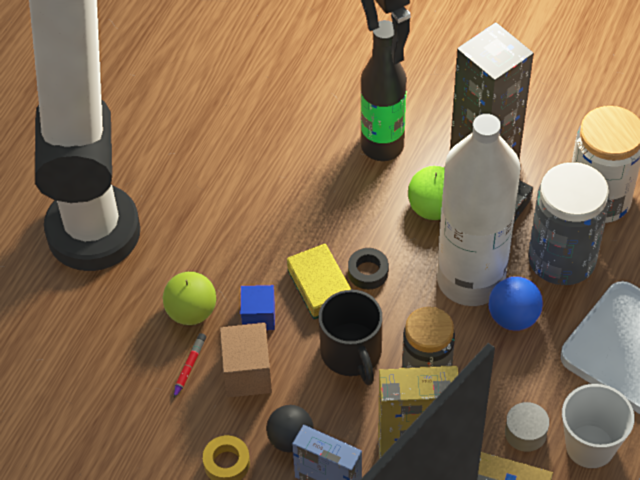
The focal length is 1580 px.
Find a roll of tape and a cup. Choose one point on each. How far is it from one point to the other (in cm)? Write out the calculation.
Roll of tape: pixel (370, 258), depth ≈ 204.4 cm
Cup: pixel (596, 424), depth ≈ 190.1 cm
Gap in the image plane ≈ 33.3 cm
Depth gap = 204.4 - 190.1 = 14.3 cm
Straight-line distance = √(gap in the image plane² + depth gap²) = √(33.3² + 14.3²) = 36.2 cm
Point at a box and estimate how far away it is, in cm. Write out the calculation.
Location: (492, 85)
Opposite edges: (454, 85), (528, 93)
Span in the image = √((528 - 454)² + (93 - 85)²) = 74 px
Actual span ≈ 9.5 cm
Distance = focal length · actual span / span in the image = 1580 · 9.5 / 74 = 202.8 cm
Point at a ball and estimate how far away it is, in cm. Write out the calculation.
Location: (286, 426)
Opposite edges: (272, 443), (302, 408)
Span in the image = √((302 - 272)² + (443 - 408)²) = 46 px
Actual span ≈ 5.4 cm
Distance = focal length · actual span / span in the image = 1580 · 5.4 / 46 = 185.5 cm
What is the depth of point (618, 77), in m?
2.223
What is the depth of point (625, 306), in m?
2.002
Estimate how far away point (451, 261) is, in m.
1.950
